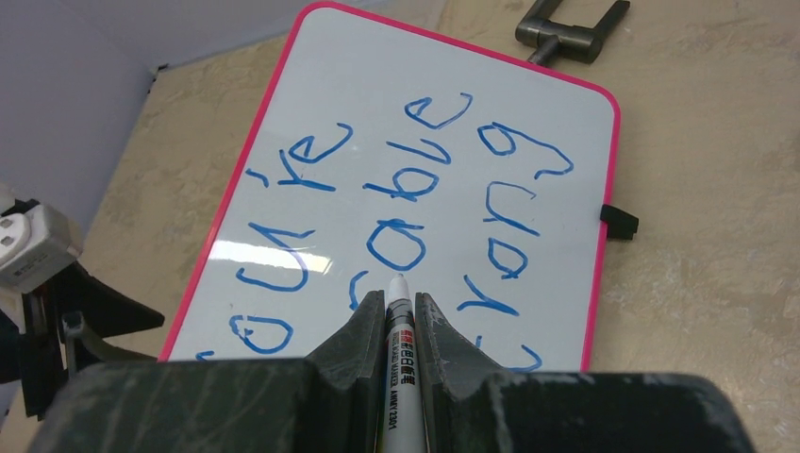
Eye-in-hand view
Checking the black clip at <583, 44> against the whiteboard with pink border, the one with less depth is the whiteboard with pink border.
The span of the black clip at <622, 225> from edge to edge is 2.9cm.
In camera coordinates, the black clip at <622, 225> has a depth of 31.6cm.
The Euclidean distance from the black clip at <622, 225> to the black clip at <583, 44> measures 19.3cm.
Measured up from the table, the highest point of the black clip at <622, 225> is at 3.3cm.
